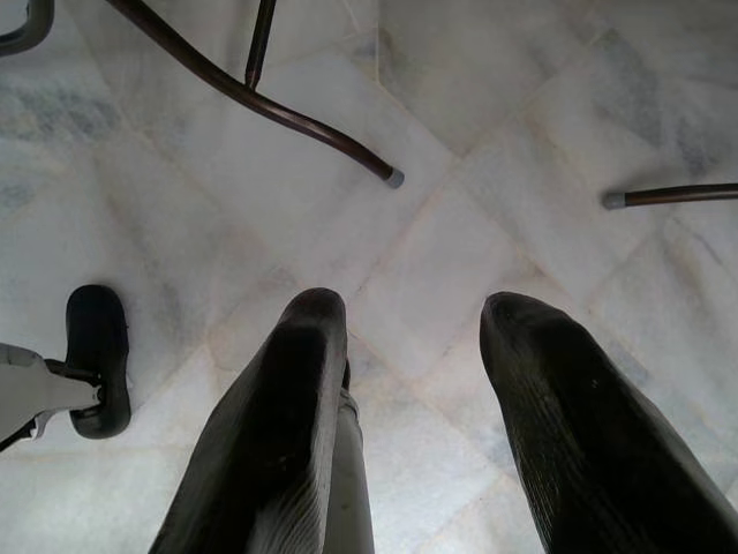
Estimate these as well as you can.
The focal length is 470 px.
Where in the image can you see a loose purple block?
no loose purple block visible
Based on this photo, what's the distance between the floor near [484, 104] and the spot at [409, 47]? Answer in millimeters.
144 mm
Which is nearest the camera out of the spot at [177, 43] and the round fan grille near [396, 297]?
not visible
